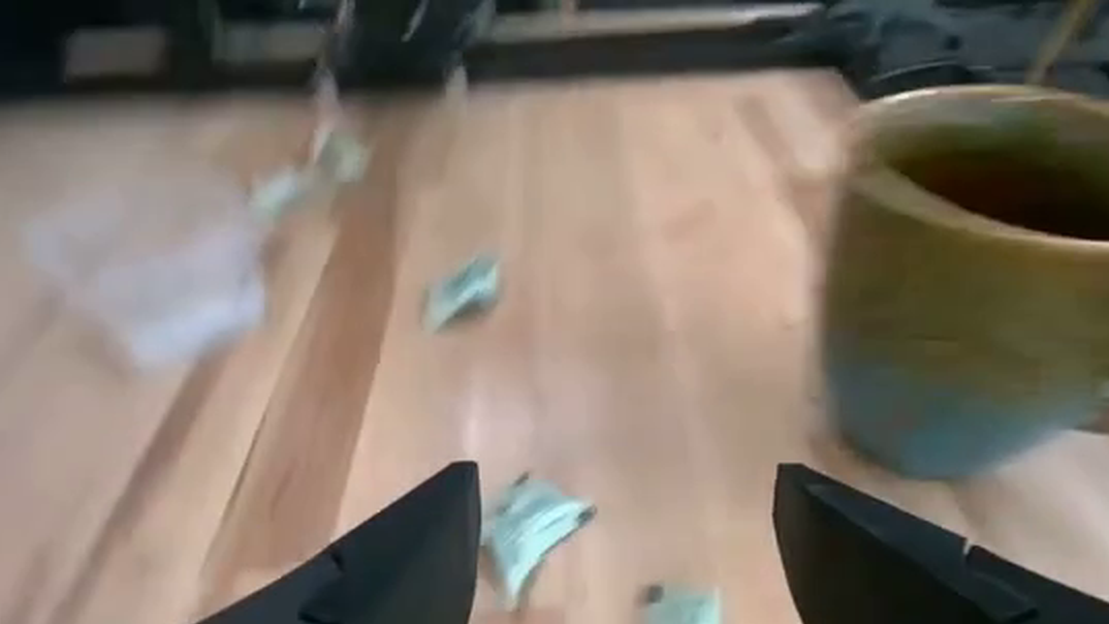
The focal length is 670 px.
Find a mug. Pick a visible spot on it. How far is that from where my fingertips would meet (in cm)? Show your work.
Where the fingertips would meet: pixel (639, 489), depth ≈ 10.9 cm
Mug: pixel (1027, 236), depth ≈ 16.6 cm
Ahead = object depth - fingertip depth = 16.6 - 10.9 = 5.7 cm
Right of the fingertips ≈ 10.3 cm
Down from the fingertips ≈ -5.3 cm
Straight-line distance = sqrt(ahead^2 + right^2 + down^2) = sqrt(5.7^2 + 10.3^2 + (-5.3)^2) = 12.9 cm
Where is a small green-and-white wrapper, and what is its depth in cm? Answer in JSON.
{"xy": [535, 515], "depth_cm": 23.6}
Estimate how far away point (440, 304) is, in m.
0.332
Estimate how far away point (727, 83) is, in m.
0.557
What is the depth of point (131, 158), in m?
0.463
